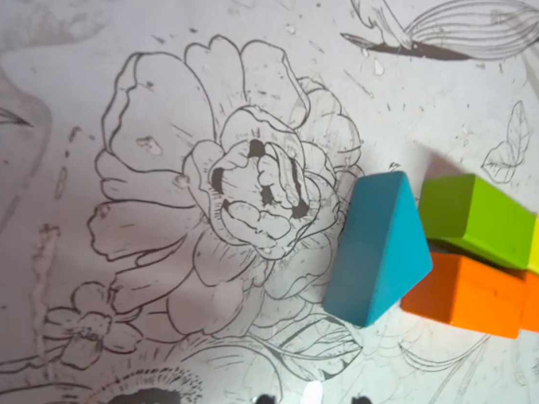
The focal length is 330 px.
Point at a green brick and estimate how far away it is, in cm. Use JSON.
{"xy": [471, 217], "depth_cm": 15.0}
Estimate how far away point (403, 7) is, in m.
0.164
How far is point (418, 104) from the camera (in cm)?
17.2
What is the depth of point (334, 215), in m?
0.144
